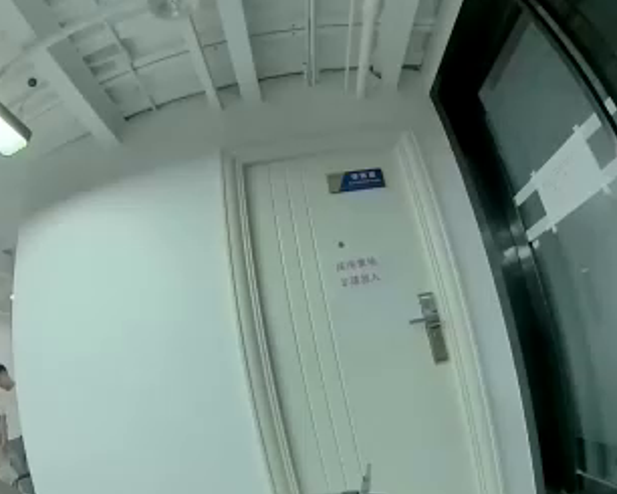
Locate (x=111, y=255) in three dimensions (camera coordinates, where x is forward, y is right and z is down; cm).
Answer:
(158.5, -104.0, -1.0)

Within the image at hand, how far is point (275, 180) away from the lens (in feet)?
5.49

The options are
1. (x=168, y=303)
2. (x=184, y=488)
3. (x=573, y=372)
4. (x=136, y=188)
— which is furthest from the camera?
(x=136, y=188)

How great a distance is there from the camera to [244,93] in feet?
6.08

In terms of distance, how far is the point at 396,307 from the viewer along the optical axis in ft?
4.37

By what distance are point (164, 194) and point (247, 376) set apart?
1069mm

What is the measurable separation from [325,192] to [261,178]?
349mm

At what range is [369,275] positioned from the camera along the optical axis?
55.51 inches

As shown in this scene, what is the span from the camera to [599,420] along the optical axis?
2.268ft

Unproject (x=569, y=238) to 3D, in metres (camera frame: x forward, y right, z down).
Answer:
(0.939, 0.981, -0.101)

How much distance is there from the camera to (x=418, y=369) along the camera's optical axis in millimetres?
1201

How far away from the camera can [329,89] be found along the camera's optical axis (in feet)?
6.23

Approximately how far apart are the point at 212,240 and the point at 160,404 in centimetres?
79.6

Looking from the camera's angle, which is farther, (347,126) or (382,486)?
(347,126)

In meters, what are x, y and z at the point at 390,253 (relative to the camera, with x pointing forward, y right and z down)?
(1.444, 0.384, 0.019)

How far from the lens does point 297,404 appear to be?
47.57 inches

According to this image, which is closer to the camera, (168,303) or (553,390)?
(553,390)

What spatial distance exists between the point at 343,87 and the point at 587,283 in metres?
1.70

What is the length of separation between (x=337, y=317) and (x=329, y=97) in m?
1.31

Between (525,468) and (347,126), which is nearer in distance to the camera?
(525,468)

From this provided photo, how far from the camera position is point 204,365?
4.229 feet

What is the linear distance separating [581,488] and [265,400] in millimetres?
1506

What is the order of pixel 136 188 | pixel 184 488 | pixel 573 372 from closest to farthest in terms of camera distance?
pixel 573 372 < pixel 184 488 < pixel 136 188
